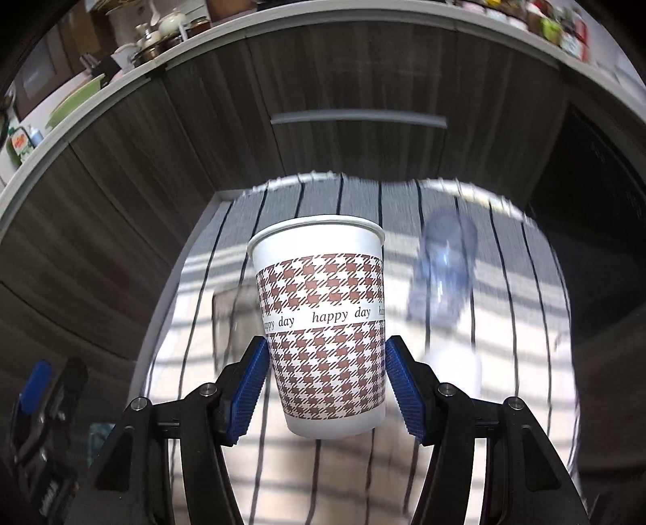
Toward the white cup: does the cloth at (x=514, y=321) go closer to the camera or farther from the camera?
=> Closer.
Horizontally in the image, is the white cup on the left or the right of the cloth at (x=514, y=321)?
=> Left.
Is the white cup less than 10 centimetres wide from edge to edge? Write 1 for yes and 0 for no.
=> 1
